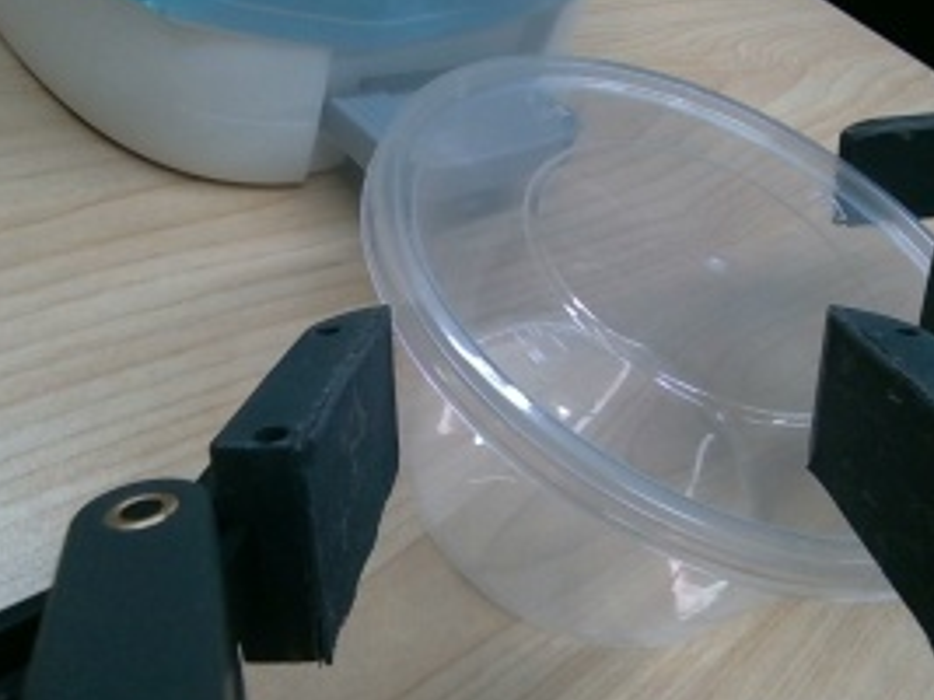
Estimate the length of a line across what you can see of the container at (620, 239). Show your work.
Actual size ≈ 12.1 cm
Edge pixels: (597, 642), (665, 79)
Size in pixels = √((665 − 597)² + (642 − 79)²) = 567 px
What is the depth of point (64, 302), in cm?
15.9
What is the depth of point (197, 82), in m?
0.173
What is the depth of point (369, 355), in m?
0.091
